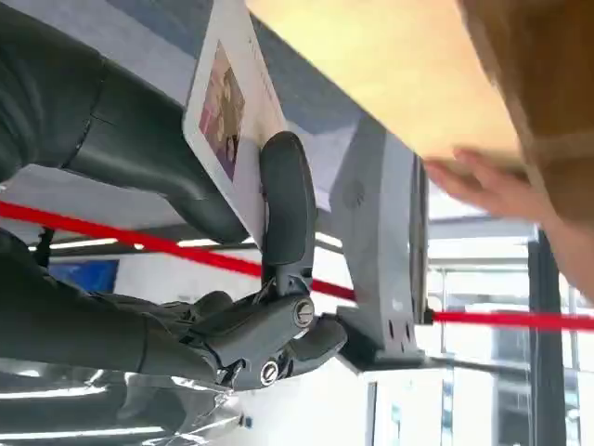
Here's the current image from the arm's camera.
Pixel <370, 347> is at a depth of 113cm.
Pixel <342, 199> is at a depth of 140cm.
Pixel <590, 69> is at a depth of 13cm.
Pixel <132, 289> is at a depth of 445cm.
